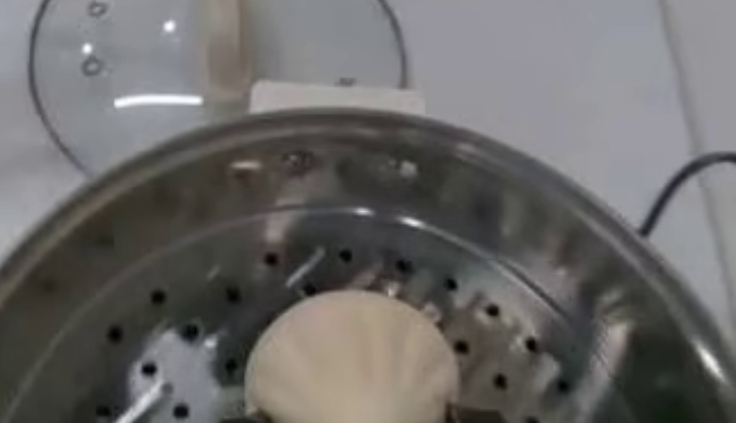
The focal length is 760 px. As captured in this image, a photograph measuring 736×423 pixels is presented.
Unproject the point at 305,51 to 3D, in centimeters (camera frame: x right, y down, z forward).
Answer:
(-4.8, -12.0, 57.9)

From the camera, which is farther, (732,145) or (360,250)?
(732,145)

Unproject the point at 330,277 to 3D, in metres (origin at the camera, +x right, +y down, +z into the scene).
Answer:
(-0.018, 0.031, 0.346)

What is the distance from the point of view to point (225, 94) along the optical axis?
530 millimetres

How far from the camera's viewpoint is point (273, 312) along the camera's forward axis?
13.14 inches

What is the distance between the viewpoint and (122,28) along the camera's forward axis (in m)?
0.562

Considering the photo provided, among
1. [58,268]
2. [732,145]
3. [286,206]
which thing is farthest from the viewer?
[732,145]

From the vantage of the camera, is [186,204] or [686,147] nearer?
[186,204]

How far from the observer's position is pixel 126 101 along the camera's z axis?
532 millimetres

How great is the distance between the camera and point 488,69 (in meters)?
0.604

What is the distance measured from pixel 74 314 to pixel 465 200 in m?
0.172

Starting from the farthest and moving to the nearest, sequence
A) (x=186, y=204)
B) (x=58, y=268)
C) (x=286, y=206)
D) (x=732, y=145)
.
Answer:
(x=732, y=145) → (x=286, y=206) → (x=186, y=204) → (x=58, y=268)

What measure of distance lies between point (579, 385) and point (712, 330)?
0.068 meters

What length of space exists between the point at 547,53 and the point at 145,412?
447 millimetres

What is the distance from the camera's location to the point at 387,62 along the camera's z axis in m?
0.585

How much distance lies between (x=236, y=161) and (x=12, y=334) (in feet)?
0.354

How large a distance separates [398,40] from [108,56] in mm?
219

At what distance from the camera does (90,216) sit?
0.875ft

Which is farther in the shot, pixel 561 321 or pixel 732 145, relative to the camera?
pixel 732 145

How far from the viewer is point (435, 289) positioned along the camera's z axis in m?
0.352

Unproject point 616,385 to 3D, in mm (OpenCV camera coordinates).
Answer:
(105, 74, 324)

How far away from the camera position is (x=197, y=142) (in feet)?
0.951

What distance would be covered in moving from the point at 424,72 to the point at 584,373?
31.6cm
